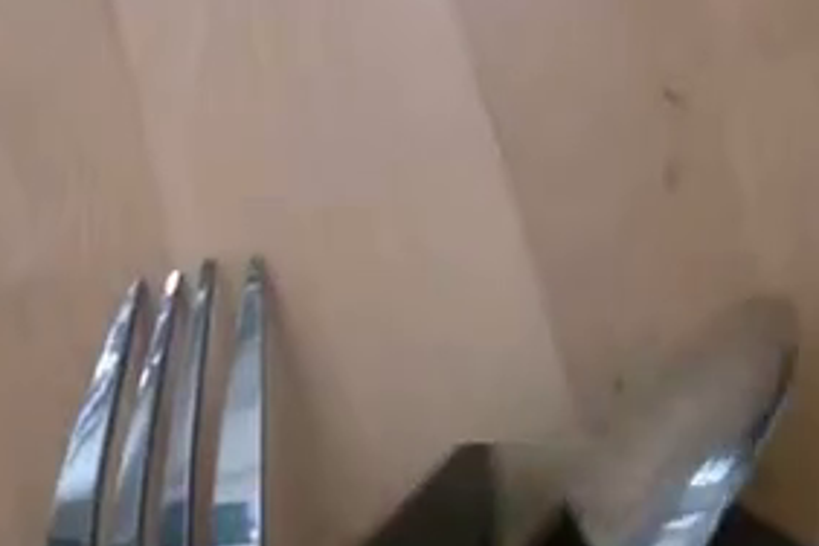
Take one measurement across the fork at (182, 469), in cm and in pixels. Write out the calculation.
Physical size ≈ 2.3 cm
Opposite edges: (62, 469), (262, 469)
Size in pixels = 262 − 62 = 200 px
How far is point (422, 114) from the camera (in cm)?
11.5
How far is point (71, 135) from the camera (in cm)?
13.0
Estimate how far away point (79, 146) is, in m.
0.129
